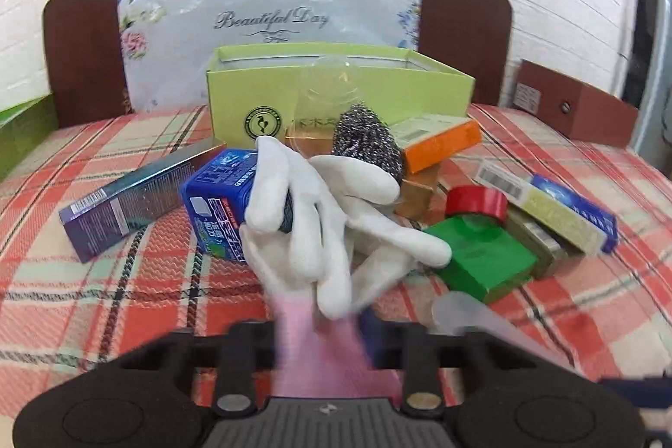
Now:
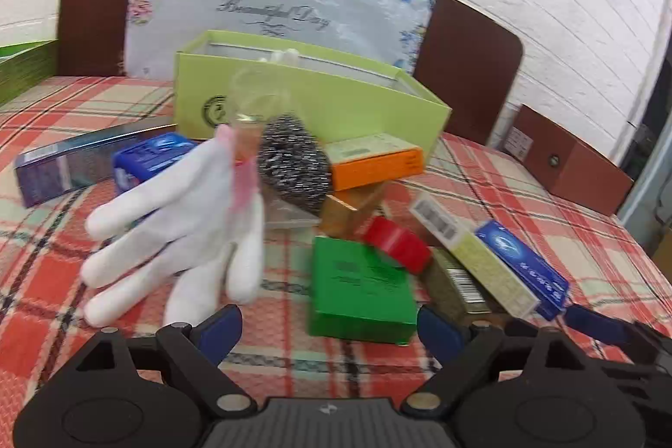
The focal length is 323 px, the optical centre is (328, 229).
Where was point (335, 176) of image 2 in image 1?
[407, 160]
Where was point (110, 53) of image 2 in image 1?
[112, 93]
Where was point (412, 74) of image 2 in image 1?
[418, 52]
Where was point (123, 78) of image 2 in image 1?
[133, 115]
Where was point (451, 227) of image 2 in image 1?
[517, 185]
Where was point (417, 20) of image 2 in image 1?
[410, 0]
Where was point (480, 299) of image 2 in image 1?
[557, 246]
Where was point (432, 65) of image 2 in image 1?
[434, 40]
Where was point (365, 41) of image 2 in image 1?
[367, 30]
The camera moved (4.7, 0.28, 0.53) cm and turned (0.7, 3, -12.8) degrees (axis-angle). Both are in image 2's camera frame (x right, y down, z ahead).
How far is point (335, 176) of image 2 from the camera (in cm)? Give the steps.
Same point in image 1: (407, 160)
Lens distortion: small
Corrected for the turn = (407, 160) rotated by (-0.7, -3, 12.8) degrees = (402, 182)
Disparity in x = 402 - 335 = 67 px
Pixels from centre = 402 - 328 = 74 px
Depth = (focal length · move right - pixels from centre · move ahead) / disparity = (323 · 4.7 - 74 · 0.53) / 67 = (1518.1 - 39.22) / 67 = 1478.88 / 67 = 22.1 cm
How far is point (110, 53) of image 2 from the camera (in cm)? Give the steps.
Same point in image 1: (112, 93)
Lens distortion: too large to triangulate
Depth by eye ≈ 38.1 cm
